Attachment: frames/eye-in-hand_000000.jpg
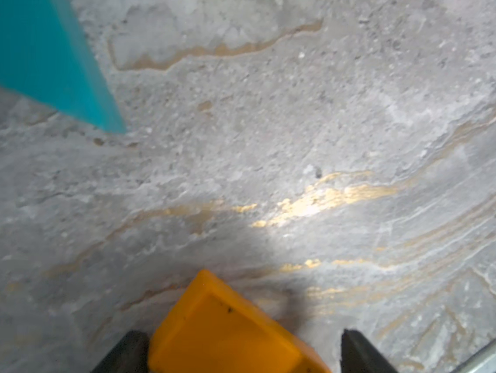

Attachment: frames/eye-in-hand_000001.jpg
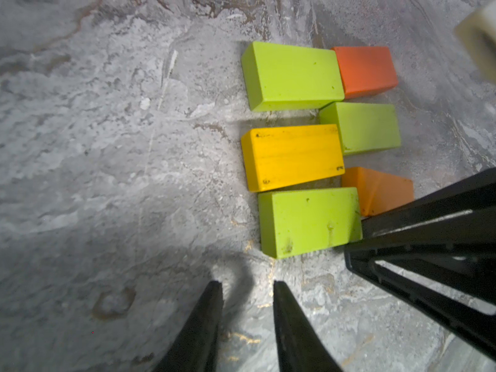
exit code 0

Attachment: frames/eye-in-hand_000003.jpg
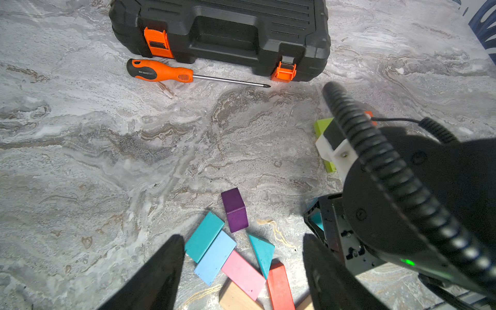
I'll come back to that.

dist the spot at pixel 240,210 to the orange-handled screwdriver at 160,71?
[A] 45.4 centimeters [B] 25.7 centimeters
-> B
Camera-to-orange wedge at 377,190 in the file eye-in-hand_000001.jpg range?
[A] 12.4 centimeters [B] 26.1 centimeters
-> A
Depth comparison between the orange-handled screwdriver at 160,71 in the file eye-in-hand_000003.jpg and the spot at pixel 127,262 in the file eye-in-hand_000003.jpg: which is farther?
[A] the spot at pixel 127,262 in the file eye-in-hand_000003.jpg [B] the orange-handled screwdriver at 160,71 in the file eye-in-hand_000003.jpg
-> B
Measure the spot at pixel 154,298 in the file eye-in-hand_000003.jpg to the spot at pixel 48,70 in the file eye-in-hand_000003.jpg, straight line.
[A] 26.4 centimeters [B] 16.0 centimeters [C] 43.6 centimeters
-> C
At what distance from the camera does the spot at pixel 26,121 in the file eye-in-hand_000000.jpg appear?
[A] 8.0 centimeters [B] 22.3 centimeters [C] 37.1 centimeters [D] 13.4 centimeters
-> A
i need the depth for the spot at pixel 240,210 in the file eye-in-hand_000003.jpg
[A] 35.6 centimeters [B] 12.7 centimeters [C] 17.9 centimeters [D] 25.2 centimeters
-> D
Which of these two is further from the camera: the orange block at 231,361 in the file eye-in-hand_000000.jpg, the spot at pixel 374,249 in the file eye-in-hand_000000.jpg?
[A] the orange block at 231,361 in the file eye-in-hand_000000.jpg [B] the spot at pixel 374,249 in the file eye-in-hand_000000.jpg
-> B
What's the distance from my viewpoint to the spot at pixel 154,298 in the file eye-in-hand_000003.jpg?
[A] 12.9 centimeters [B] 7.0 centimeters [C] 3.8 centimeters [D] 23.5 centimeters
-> B
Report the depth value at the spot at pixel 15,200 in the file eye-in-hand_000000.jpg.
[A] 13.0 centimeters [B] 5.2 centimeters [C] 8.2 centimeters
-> C
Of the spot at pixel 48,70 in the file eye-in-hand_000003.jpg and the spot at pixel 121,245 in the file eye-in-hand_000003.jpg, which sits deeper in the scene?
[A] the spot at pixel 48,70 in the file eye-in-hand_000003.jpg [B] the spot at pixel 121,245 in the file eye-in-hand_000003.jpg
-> A
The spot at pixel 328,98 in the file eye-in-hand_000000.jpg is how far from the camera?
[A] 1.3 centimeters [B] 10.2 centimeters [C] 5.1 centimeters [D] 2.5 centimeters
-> B
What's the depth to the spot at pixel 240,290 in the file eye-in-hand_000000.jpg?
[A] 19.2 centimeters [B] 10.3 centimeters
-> B
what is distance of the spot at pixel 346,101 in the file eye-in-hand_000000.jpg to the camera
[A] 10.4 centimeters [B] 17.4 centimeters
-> A
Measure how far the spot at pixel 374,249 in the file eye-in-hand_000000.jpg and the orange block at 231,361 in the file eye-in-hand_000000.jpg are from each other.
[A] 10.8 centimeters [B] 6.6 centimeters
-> B
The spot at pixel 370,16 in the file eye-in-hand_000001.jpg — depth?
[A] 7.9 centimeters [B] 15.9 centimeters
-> B
